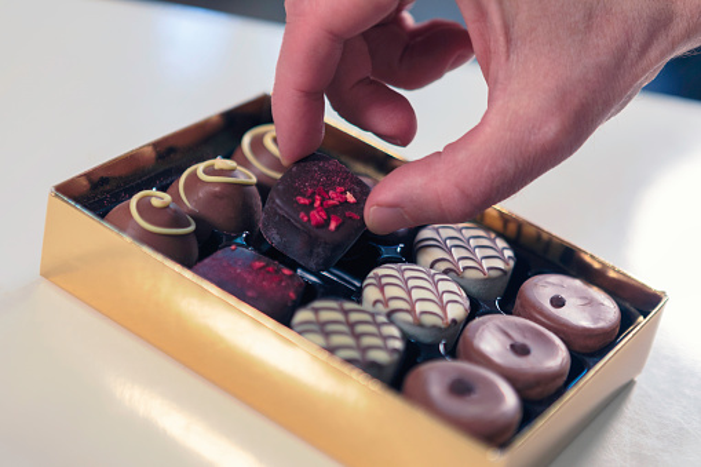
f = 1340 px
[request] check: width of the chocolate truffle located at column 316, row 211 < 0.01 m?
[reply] no
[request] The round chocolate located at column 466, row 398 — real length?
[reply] It's about 0.028 m long.
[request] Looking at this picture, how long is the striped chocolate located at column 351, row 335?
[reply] About 0.028 m, I think.
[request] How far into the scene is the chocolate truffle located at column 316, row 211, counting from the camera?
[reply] It's roughly 0.366 m from the lens.
